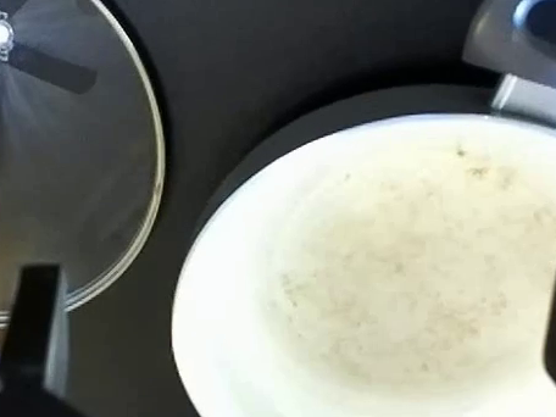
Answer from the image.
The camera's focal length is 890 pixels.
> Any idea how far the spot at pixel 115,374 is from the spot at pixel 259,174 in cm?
21 centimetres
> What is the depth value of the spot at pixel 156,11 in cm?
47 centimetres
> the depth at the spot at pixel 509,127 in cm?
42 centimetres
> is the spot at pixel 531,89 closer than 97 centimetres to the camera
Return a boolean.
true
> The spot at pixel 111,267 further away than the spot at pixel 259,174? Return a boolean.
true
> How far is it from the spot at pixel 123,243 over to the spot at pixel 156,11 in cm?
14 centimetres
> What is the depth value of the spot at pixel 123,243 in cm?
52 centimetres
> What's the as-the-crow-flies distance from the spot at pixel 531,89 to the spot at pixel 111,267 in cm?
25 centimetres
